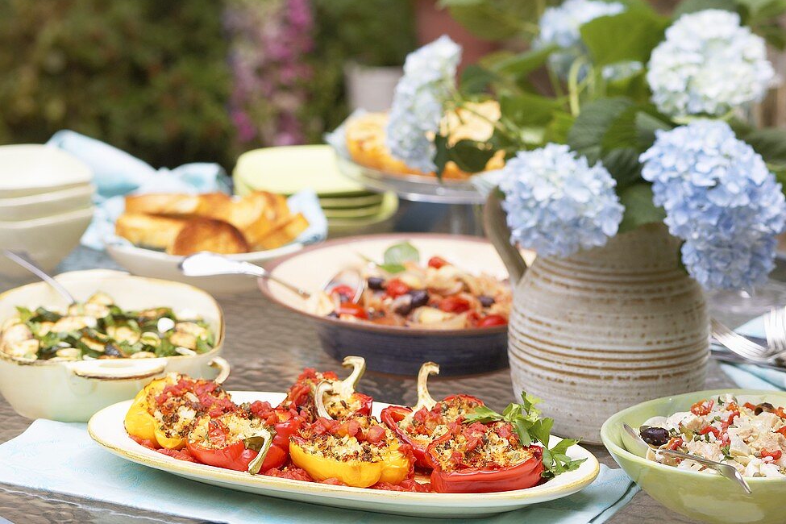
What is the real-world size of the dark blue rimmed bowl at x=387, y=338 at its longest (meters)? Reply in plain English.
I'd put the dark blue rimmed bowl at x=387, y=338 at 0.25m.
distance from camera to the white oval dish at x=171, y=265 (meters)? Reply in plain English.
1.96m or so.
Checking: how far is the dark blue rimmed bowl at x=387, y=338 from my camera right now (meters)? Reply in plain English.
Maybe 1.72m.
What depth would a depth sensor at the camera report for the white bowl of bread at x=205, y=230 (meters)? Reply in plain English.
Estimated at 2.01m.
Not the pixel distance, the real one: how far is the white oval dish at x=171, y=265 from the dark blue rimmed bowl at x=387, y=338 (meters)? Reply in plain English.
Looks like 0.35m.
